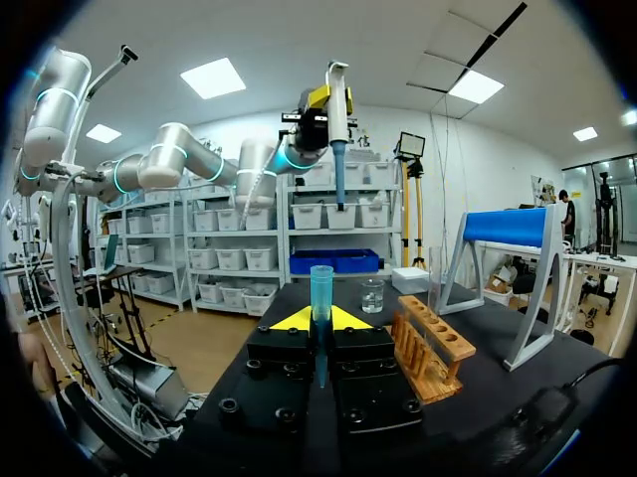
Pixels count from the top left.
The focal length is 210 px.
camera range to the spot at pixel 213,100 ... 2.07 meters
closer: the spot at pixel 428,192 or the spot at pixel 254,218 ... The spot at pixel 254,218
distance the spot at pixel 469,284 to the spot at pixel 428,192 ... 1.45 meters
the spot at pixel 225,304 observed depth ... 2.07 meters
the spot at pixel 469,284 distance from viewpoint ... 2.39 meters
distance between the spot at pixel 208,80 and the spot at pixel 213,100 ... 0.51 meters
